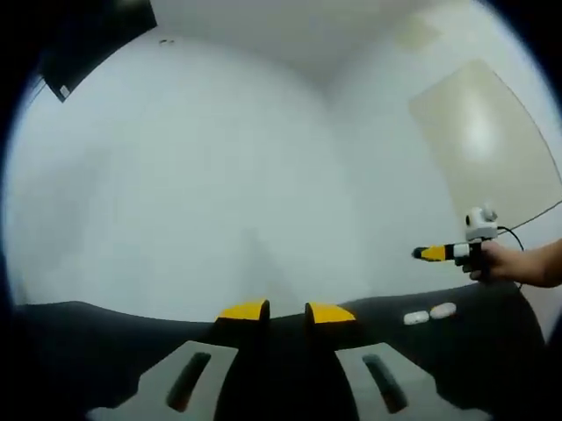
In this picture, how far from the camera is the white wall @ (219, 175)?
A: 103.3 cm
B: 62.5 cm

B: 62.5 cm

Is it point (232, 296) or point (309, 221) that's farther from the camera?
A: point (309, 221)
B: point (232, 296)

A: point (309, 221)

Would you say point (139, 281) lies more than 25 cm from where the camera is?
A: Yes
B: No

A: Yes

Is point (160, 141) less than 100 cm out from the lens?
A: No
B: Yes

B: Yes

